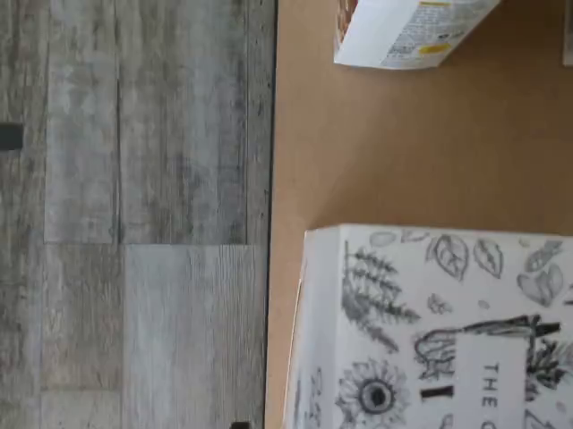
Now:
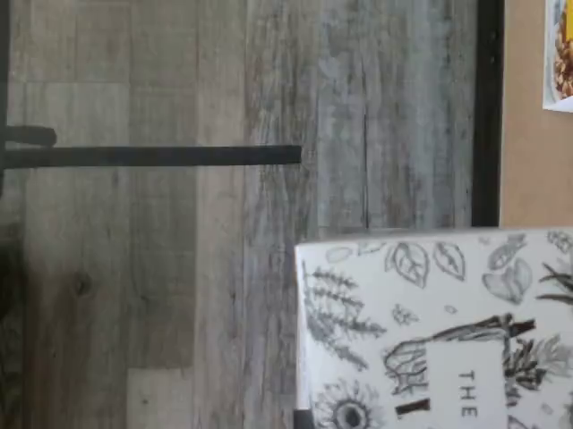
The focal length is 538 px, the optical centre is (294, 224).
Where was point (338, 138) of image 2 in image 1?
[78, 113]
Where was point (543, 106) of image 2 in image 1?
[334, 58]
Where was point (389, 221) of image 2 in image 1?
[154, 234]
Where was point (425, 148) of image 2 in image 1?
[207, 129]
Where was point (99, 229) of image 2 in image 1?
out of view
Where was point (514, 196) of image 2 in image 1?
[291, 196]
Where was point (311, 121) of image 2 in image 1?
[37, 88]
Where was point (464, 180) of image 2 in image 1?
[262, 176]
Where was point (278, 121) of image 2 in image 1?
out of view
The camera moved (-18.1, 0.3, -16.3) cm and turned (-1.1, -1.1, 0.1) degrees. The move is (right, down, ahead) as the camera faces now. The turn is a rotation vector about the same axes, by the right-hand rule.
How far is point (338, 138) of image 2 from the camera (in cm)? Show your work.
Match in image 1: (78, 113)
Lens distortion: small
Corrected for the turn = (78, 113) rotated by (1.1, 1.1, -0.1) degrees = (89, 103)
Parallax in x = 89 − 338 = -249 px
Pixels from centre = 89 − 294 = -205 px
Depth = (focal length × move right − pixels from centre × move ahead) / parallax = (538 × (-18.1) − (-205) × (-16.3)) / (-249) = (-9737.8 − 3341.5) / (-249) = -13079.3 / (-249) = 52.5 cm
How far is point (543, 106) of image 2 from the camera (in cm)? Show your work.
Match in image 1: (334, 58)
Lens distortion: small
Corrected for the turn = (334, 58) rotated by (1.1, 1.1, -0.1) degrees = (344, 46)
Parallax in x = 344 − 543 = -199 px
Pixels from centre = 344 − 294 = 50 px
Depth = (focal length × move right − pixels from centre × move ahead) / parallax = (538 × (-18.1) − 50 × (-16.3)) / (-199) = (-9737.8 − (-815)) / (-199) = -8922.8 / (-199) = 44.8 cm
